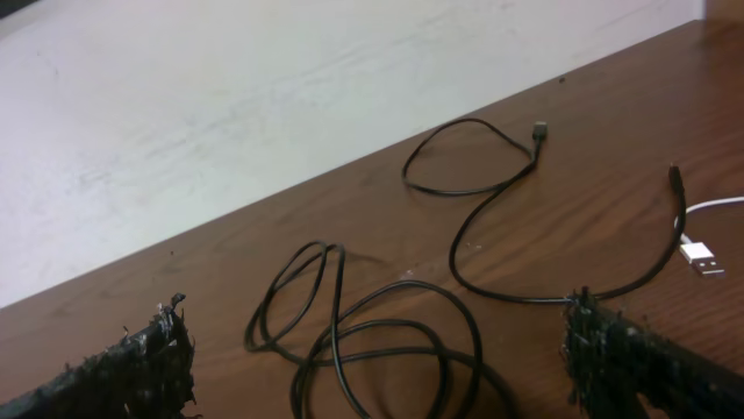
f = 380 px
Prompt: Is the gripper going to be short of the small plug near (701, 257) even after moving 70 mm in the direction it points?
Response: Yes

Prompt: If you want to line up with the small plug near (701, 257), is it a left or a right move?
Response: right

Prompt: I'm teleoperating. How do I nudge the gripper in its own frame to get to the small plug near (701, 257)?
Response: Right 227 mm, down 66 mm, forward 149 mm

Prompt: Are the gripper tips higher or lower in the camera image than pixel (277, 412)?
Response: Higher

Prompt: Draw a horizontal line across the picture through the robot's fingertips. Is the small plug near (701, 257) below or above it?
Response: Above

